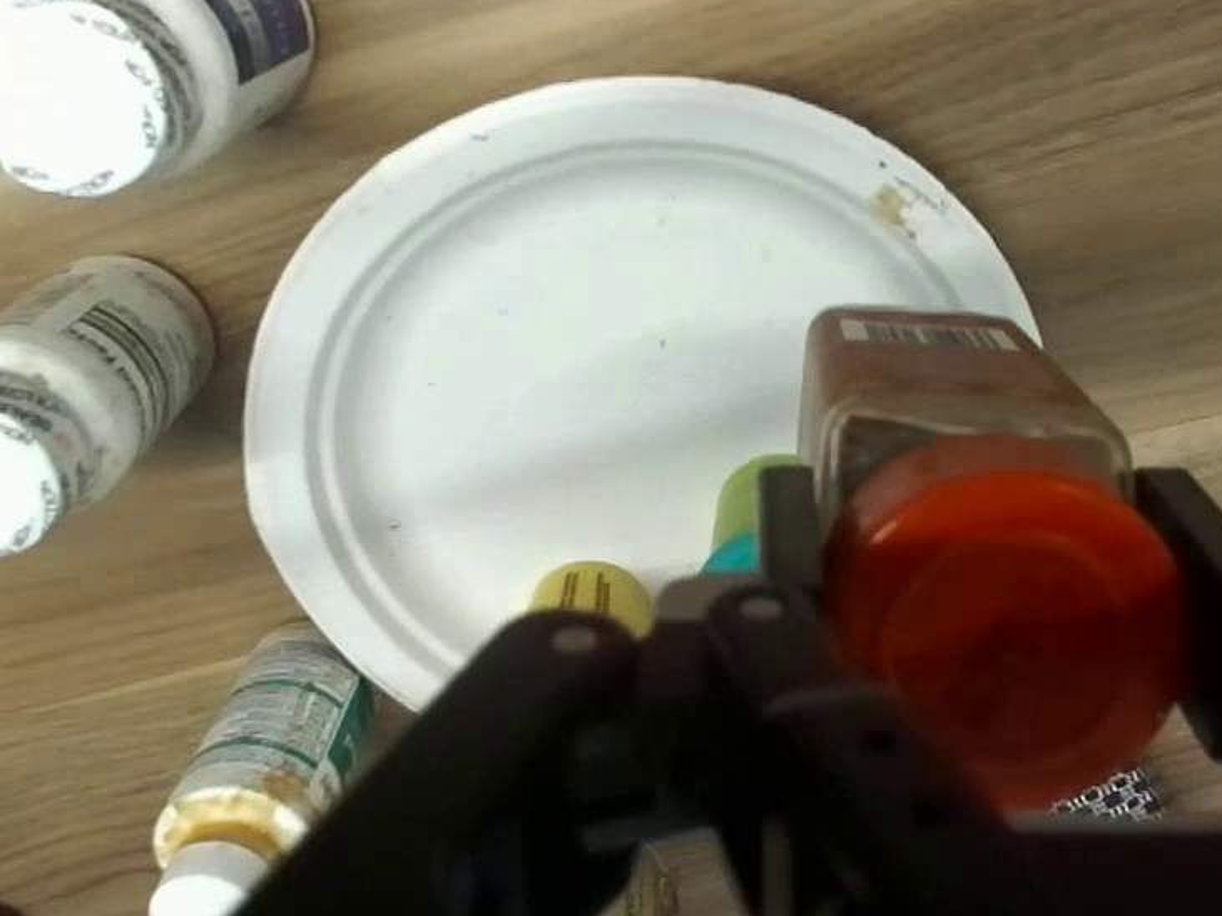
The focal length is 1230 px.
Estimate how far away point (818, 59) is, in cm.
30.9
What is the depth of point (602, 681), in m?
0.113
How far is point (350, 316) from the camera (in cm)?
31.6
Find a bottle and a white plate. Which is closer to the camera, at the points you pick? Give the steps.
Bottle: at (54, 391), depth ≈ 26.8 cm
White plate: at (559, 283), depth ≈ 33.0 cm
Comparison: 26.8 < 33.0
Answer: bottle
